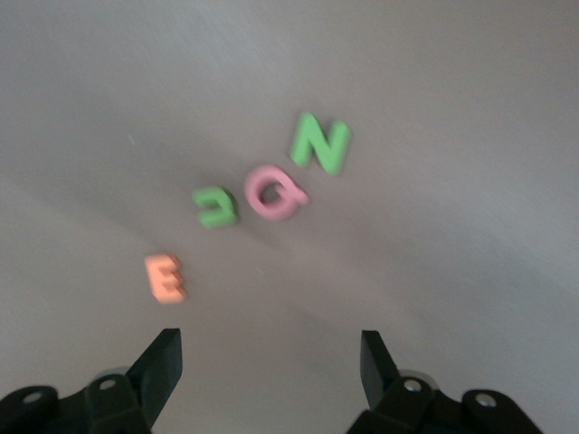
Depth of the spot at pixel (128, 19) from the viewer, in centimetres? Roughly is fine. Around 22 centimetres
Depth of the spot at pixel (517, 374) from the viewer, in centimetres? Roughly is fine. Around 25 centimetres
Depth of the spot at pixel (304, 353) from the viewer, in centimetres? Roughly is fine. Around 26 centimetres
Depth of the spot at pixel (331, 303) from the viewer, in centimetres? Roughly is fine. Around 25 centimetres
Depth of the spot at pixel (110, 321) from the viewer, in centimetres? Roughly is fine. Around 27 centimetres
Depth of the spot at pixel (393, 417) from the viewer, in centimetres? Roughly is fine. Around 9 centimetres
